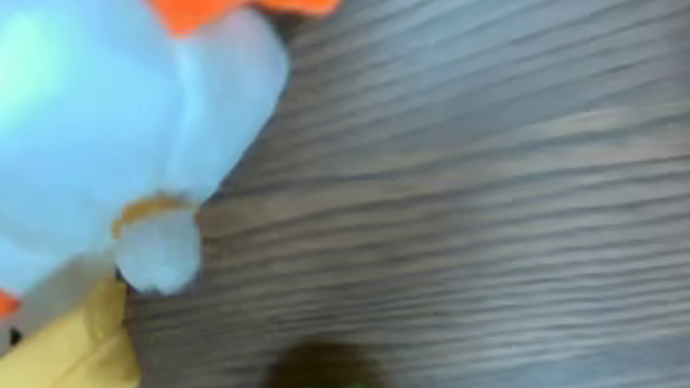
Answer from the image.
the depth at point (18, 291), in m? 0.195
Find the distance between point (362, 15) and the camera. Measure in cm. 22.6
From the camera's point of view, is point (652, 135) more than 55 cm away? No.
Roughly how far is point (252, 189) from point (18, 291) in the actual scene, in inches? 2.9
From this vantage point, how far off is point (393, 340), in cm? 24.9
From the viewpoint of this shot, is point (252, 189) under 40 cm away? Yes.
